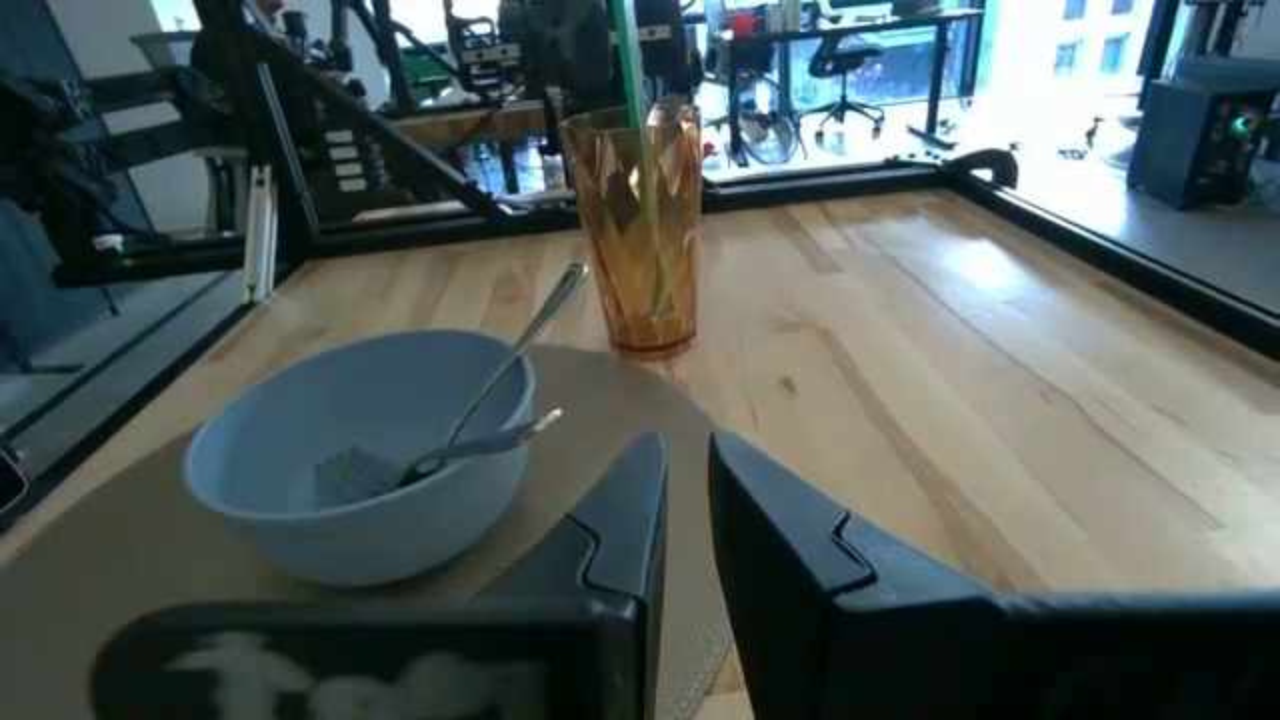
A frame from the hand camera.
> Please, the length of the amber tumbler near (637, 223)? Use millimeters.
152 mm
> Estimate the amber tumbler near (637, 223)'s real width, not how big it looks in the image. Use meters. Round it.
0.07 m
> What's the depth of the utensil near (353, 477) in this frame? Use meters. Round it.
0.34 m
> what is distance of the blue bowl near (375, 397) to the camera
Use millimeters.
355 mm
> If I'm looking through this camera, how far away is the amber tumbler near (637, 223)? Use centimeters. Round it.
40 cm
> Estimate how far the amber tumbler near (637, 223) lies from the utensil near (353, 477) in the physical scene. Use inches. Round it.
8 in
